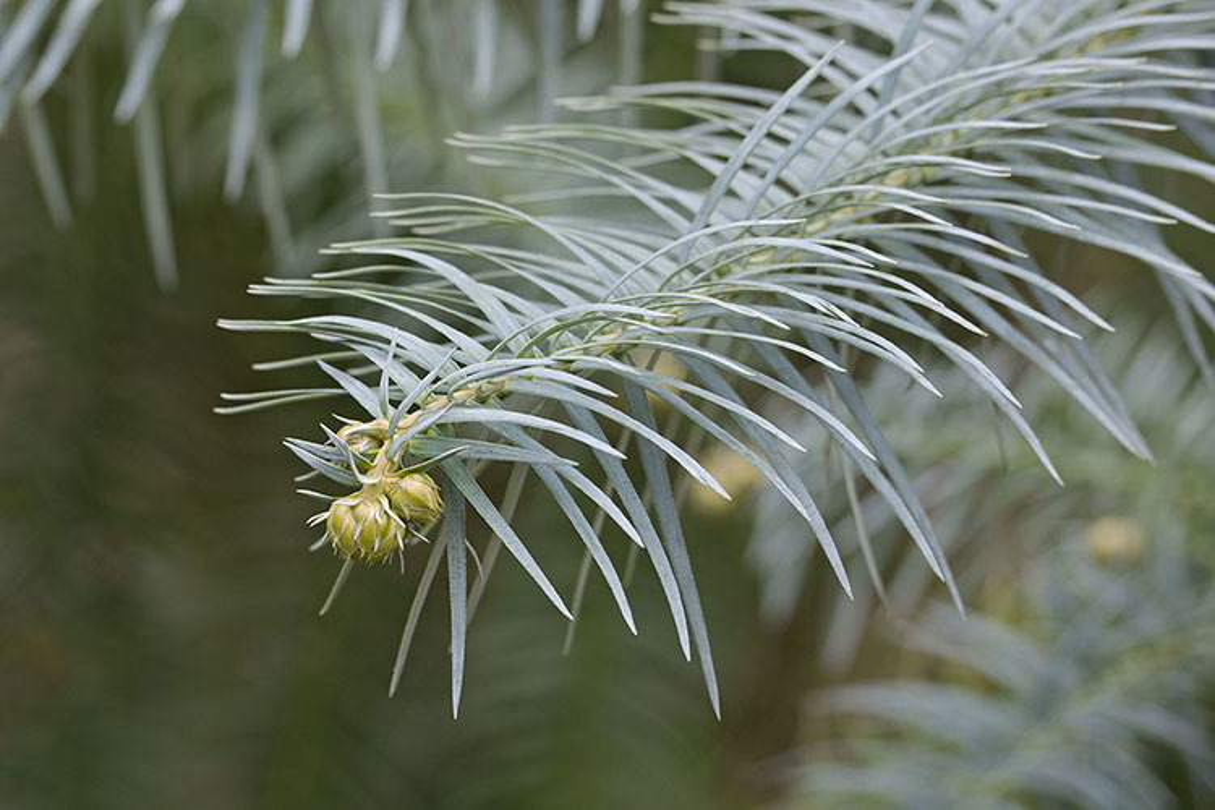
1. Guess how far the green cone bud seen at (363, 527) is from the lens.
354 mm.
